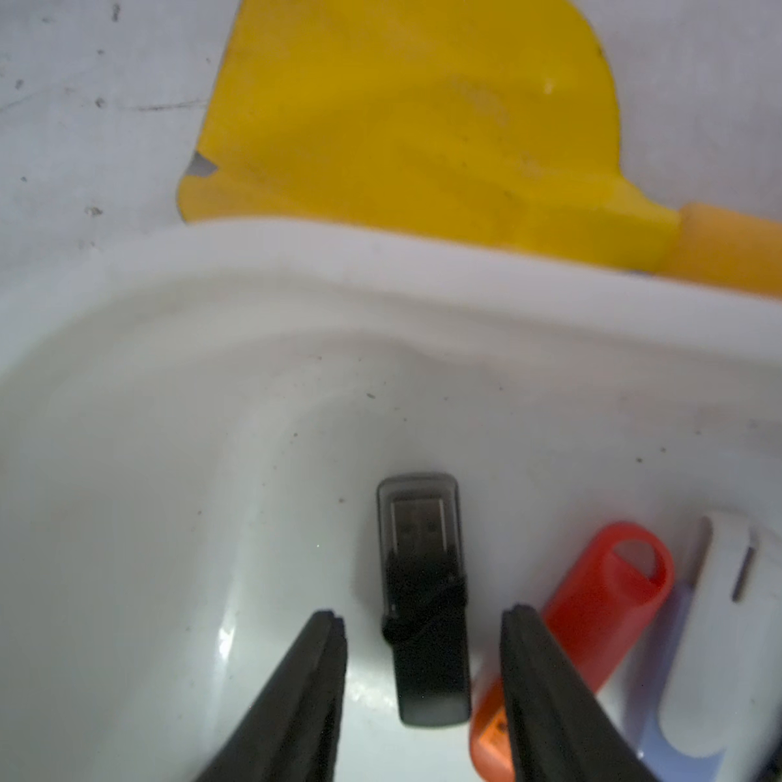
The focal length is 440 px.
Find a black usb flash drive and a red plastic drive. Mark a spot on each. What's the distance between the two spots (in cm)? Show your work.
Black usb flash drive: at (424, 575), depth ≈ 9.9 cm
Red plastic drive: at (607, 588), depth ≈ 9.4 cm
Difference across the image ≈ 3.9 cm
Depth difference = 9.9 - 9.4 = 0.5 cm
Straight-line distance = √(difference across the image² + depth difference²) = √(3.9² + 0.5²) = 3.9 cm
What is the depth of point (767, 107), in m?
0.098
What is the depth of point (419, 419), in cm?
10.5
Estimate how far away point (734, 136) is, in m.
0.099
